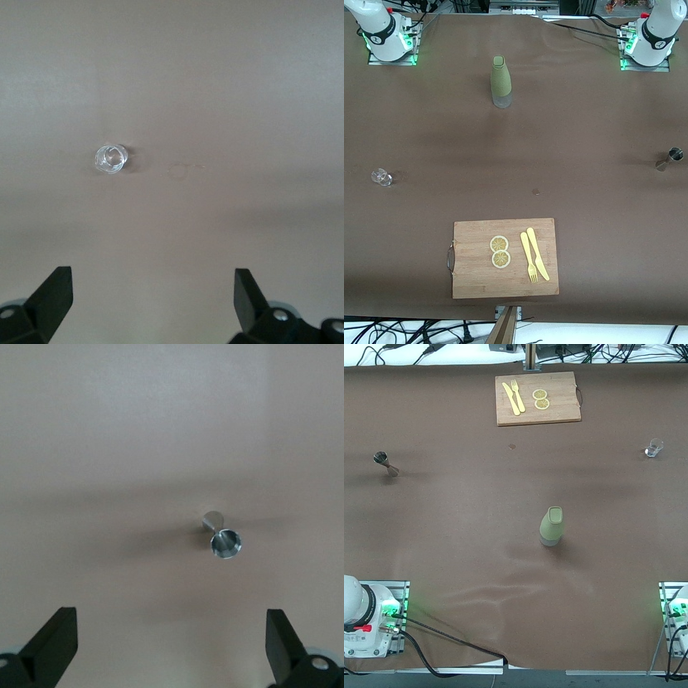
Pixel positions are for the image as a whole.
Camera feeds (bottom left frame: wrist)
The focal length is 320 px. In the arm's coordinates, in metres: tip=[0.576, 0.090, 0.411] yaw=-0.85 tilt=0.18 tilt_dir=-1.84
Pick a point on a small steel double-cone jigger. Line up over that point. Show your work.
Small steel double-cone jigger: pixel (221, 537)
Where the gripper would land: (164, 473)
Offset right in the picture ≈ 0.086 m
Offset up in the picture ≈ -0.089 m
Picture right, in the arm's axes = (cos(yaw), sin(yaw)) = (cos(-0.85), sin(-0.85)) = (0.660, -0.751)
Picture up, in the arm's axes = (-sin(yaw), cos(yaw)) = (0.751, 0.660)
Move = offset right × picture right + offset up × picture up = 0.086 × (0.660, -0.751) + (-0.089) × (0.751, 0.660) = (-0.010, -0.123) m
Goal = tip + move = (0.576, 0.090) + (-0.010, -0.123) = (0.566, -0.033) m
Distance to move = √((-0.010)² + (-0.123)²) = 0.123 m
Lined up before the move (within 0.02 m)? 0.123 ≥ 0.02, so no
